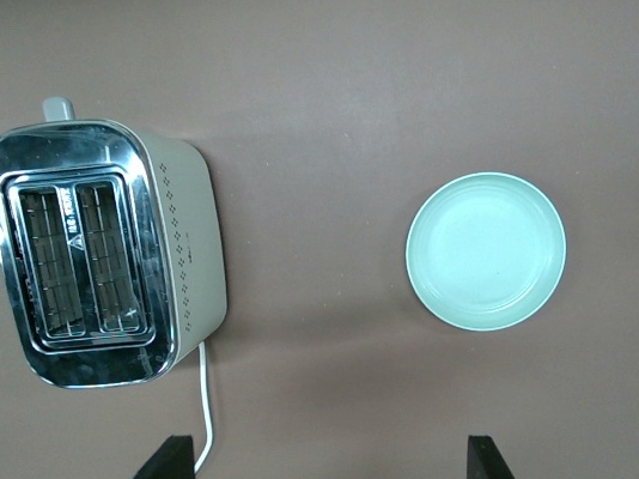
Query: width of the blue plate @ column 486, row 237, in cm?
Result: 20 cm
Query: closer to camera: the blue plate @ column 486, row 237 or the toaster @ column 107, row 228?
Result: the toaster
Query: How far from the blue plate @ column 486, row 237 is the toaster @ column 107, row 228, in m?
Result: 0.43 m
